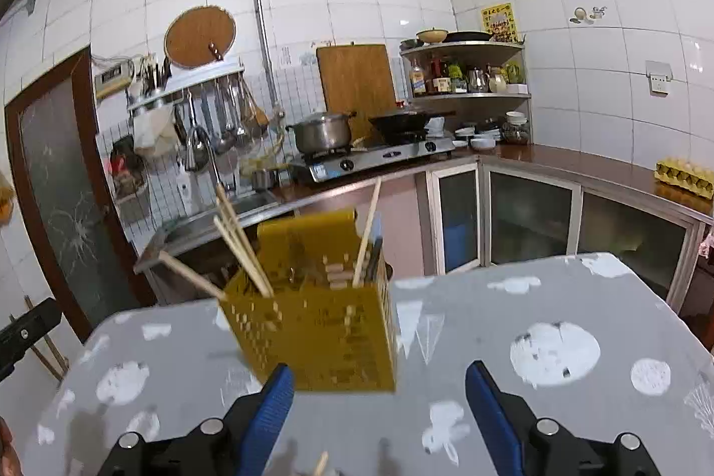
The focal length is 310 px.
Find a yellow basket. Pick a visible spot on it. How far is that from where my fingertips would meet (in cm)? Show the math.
Where the fingertips would meet: pixel (380, 368), depth ≈ 12.9 cm
Yellow basket: pixel (330, 330), depth ≈ 26.5 cm
Ahead = object depth - fingertip depth = 26.5 - 12.9 = 13.6 cm
Right of the fingertips ≈ -4.2 cm
Down from the fingertips ≈ 0.5 cm
Total distance = √(ahead² + right² + down²) = √(13.6² + (-4.2)² + 0.5²) = 14.2 cm
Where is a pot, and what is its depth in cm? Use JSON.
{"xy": [322, 132], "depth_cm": 114.2}
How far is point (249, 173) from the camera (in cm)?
133.4
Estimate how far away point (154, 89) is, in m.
0.904
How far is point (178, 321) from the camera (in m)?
0.460
